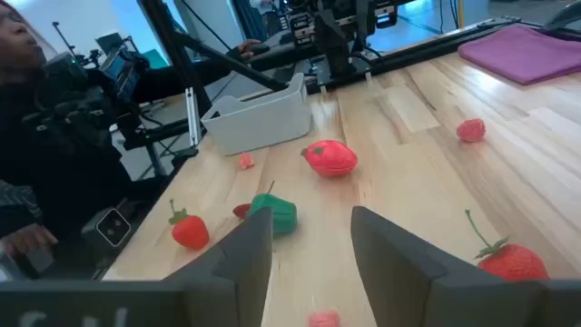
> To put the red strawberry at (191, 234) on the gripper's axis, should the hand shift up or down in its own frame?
Move down.
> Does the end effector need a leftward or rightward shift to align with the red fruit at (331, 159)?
It's right for the red fruit at (331, 159).
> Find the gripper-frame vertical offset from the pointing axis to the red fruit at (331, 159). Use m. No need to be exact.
The gripper should go 0.07 m down.
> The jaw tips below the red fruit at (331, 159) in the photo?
Yes.
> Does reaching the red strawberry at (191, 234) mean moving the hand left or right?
Left for the red strawberry at (191, 234).
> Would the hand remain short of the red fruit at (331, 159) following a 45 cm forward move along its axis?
no
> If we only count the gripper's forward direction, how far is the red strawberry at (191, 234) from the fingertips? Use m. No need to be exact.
Approximately 0.21 m.
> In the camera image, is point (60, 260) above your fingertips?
No.
